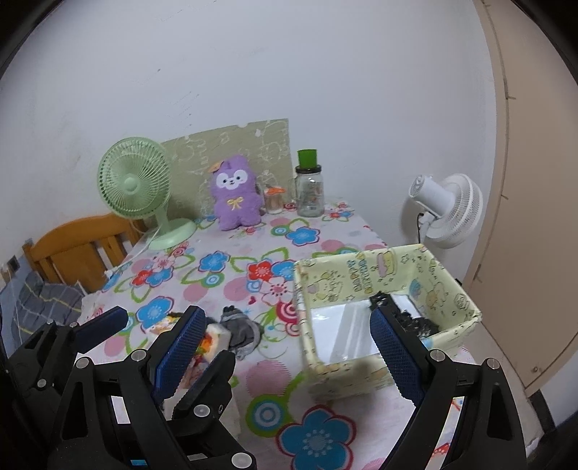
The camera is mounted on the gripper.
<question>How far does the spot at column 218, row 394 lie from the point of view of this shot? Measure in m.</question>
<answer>0.085 m</answer>
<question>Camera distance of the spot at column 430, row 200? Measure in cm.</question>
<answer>61.5 cm</answer>
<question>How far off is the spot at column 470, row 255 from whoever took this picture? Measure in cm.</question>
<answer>101.0 cm</answer>
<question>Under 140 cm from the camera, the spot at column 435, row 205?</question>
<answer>yes</answer>
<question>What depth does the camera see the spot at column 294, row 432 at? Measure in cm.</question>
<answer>18.1 cm</answer>
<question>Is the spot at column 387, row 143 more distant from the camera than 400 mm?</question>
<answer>yes</answer>
